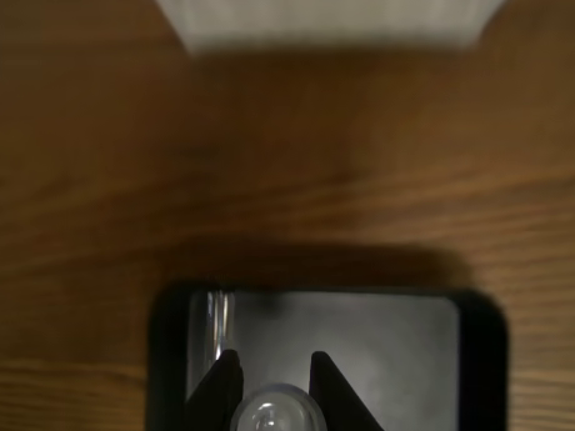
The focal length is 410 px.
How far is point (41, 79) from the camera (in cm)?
27.5
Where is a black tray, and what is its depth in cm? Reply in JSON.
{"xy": [433, 364], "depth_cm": 24.1}
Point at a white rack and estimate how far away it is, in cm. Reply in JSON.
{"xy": [333, 24], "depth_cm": 23.5}
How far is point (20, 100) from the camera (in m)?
0.275
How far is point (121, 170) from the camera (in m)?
0.266
